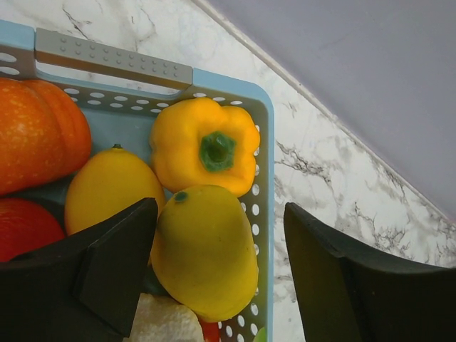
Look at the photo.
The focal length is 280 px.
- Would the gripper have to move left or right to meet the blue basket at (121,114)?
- Left.
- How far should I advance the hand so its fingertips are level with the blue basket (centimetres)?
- Approx. 9.7 cm.
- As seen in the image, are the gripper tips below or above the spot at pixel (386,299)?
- Above.
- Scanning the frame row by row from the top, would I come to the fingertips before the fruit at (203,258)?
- Yes.
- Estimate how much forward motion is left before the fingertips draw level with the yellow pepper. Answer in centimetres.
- Approx. 4.9 cm.
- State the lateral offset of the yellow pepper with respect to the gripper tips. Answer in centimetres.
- Left: 1.0 cm.
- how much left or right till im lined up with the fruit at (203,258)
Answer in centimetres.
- Left: 0.6 cm.
